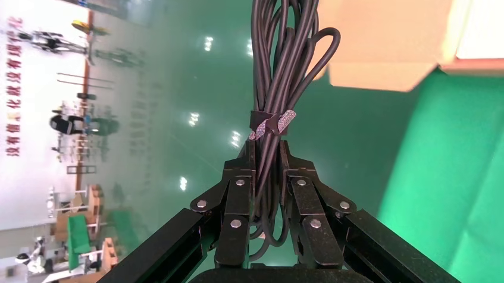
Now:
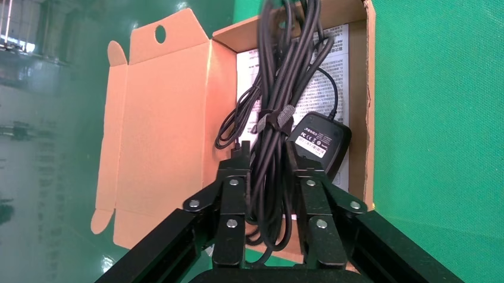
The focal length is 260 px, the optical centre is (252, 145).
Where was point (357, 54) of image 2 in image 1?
out of view
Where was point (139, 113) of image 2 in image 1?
out of view
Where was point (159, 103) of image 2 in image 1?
out of view
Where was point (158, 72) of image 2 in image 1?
out of view
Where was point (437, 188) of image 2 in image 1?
out of view
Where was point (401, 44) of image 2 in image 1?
out of view
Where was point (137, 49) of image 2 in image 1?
out of view
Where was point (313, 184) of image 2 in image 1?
on the gripper
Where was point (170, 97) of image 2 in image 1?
out of view
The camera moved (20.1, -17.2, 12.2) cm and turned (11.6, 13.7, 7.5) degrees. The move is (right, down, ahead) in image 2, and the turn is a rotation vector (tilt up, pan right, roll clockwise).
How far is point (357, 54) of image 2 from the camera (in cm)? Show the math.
In image 1: out of view, so can't triangulate
Estimated depth ≈ 22.5 cm
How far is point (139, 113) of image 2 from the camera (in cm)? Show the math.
In image 1: out of view, so can't triangulate
Estimated depth ≈ 32.3 cm
